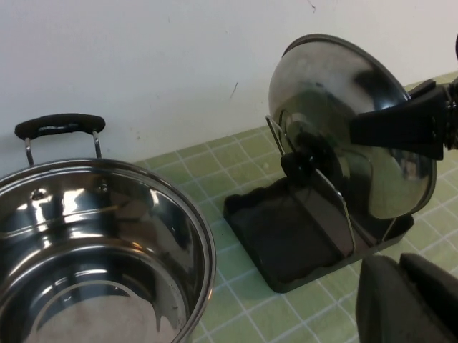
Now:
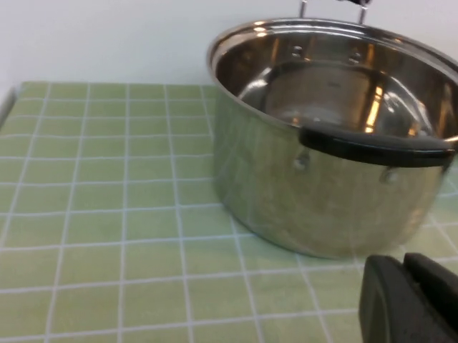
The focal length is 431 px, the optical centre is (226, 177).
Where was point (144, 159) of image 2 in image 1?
out of view
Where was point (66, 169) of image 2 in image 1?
out of view
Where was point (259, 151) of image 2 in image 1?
out of view
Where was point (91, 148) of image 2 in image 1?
out of view
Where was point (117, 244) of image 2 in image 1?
out of view
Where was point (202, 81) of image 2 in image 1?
out of view
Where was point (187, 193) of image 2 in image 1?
out of view
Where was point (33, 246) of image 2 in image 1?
out of view
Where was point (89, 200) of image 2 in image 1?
out of view
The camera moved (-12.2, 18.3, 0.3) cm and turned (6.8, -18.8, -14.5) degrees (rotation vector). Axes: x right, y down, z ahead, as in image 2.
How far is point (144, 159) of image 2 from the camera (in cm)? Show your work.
Match in image 1: out of view, so can't triangulate
Estimated depth ≈ 49.3 cm
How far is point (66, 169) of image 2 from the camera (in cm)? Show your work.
Match in image 1: out of view, so can't triangulate
Estimated depth ≈ 46.8 cm
